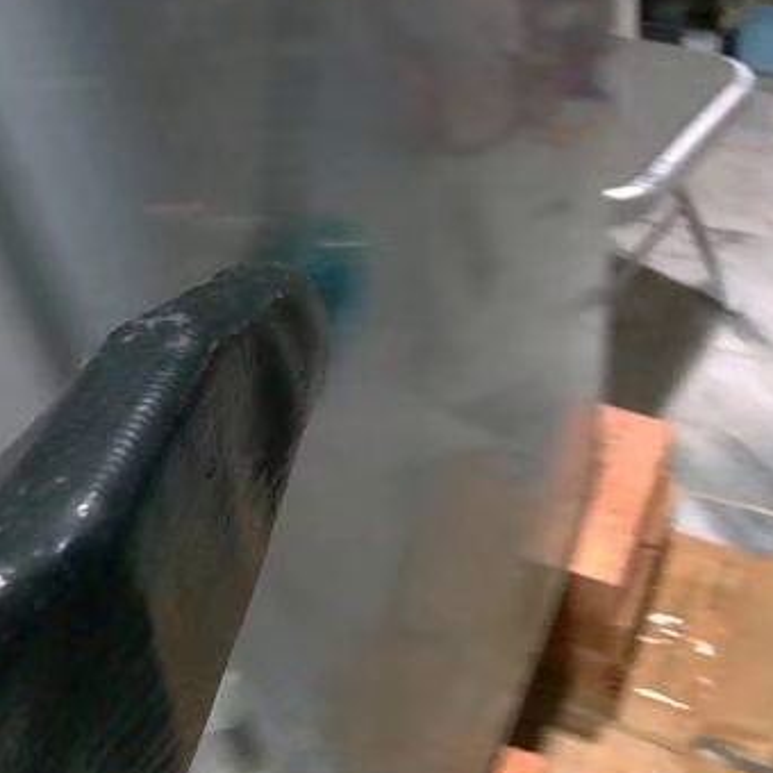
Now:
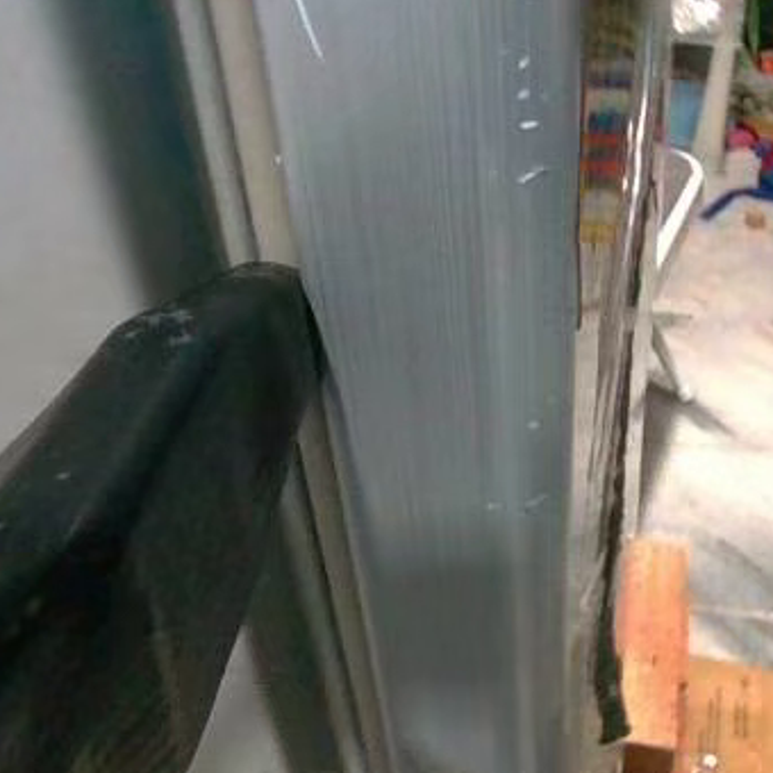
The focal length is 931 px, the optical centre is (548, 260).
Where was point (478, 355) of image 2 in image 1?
out of view
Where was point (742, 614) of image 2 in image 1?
[741, 507]
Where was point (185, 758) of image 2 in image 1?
on the gripper
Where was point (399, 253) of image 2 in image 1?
out of view
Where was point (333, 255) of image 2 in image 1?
out of view
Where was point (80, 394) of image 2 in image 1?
on the gripper
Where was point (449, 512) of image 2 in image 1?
out of view
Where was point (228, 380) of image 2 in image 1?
on the gripper
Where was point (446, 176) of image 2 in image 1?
out of view
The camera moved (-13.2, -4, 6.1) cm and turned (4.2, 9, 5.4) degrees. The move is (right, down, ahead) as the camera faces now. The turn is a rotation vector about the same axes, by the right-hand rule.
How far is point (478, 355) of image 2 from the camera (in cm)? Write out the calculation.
Same point in image 1: out of view, so can't triangulate
Estimated depth ≈ 9.6 cm
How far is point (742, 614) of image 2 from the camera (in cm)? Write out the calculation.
Same point in image 1: (741, 507)
Lens distortion: small
Without the rotation = (741, 507) rotated by (-4.2, -9, -5.4) degrees = (620, 563)
Disparity in x = 620 - 742 = -122 px
Pixels from centre = 620 - 548 = 72 px
Depth = (focal length · move right - pixels from centre · move ahead) / disparity = (931 · (-13.2) - 72 · 6.1) / (-122) = (-12289.2 - 439.2) / (-122) = -12728.4 / (-122) = 104.3 cm
